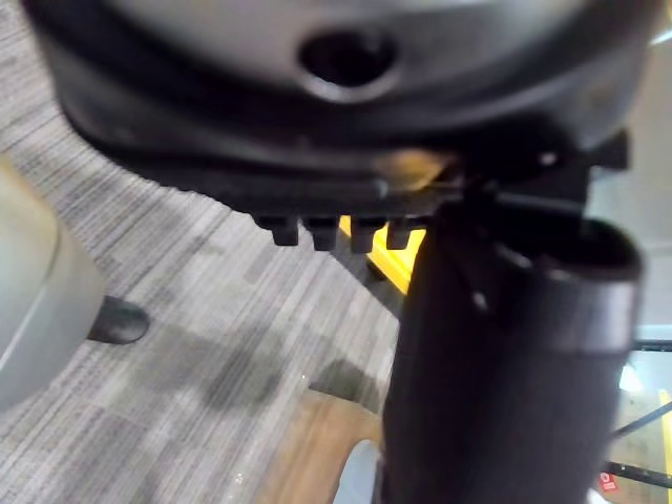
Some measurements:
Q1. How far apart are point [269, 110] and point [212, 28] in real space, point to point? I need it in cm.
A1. 1.2 cm

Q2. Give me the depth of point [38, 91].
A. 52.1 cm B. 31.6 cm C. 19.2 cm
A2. A.

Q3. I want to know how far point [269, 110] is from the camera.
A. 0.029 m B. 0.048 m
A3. B.

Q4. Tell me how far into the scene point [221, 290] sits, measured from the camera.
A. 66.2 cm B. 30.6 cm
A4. A.

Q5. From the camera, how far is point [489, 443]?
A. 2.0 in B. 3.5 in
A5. A.

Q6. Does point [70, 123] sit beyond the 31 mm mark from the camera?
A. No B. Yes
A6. B.

